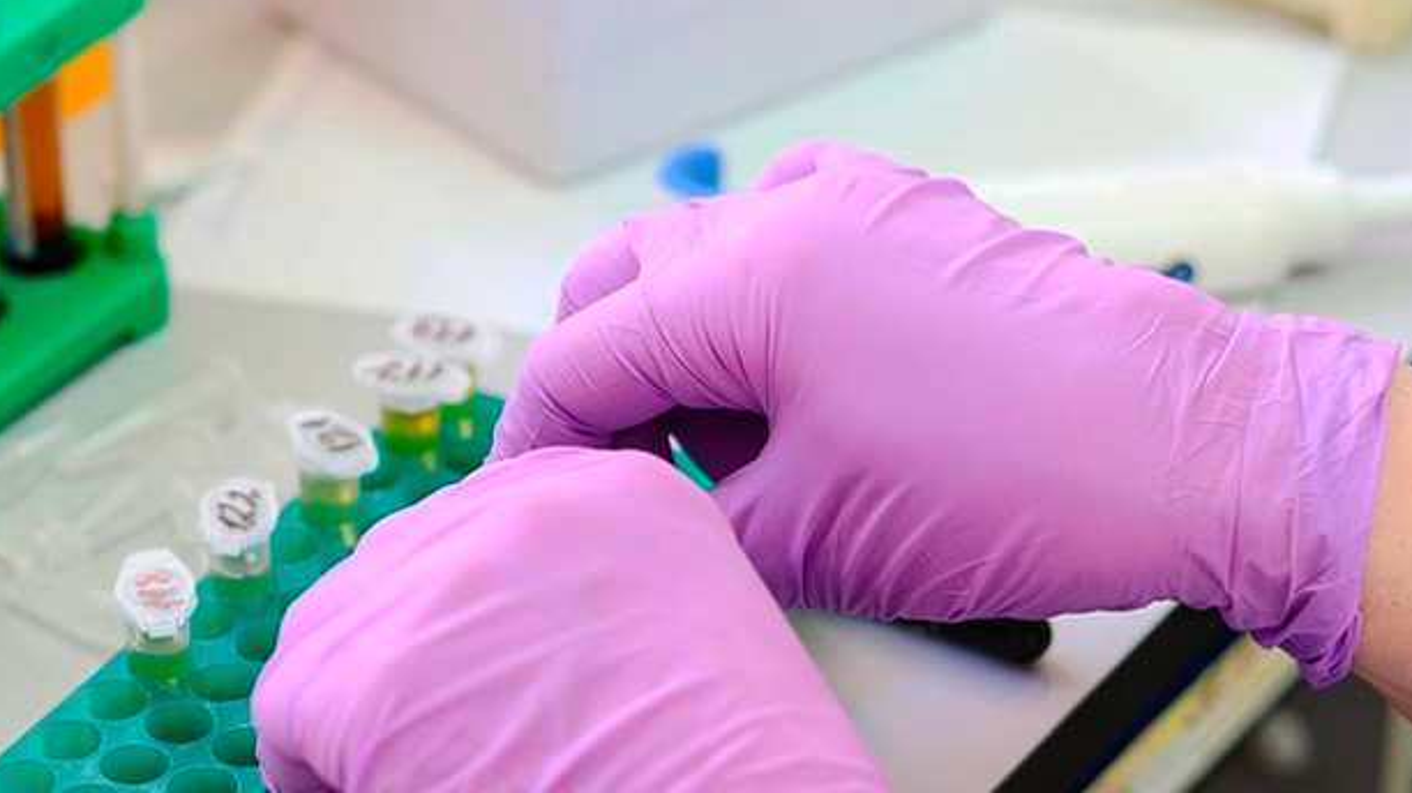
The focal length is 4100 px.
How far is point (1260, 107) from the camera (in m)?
1.021
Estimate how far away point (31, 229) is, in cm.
91.1
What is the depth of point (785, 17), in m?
1.009
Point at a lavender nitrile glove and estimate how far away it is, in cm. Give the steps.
Position in the image: (972, 406)
Endpoints: (564, 303), (1367, 510)
Apparent size = √((1367 - 564)² + (510 - 303)²) = 829 px
Actual size ≈ 15.6 cm
Depth = focal length × actual size / apparent size = 4100 × 15.6 / 829 = 77.2 cm
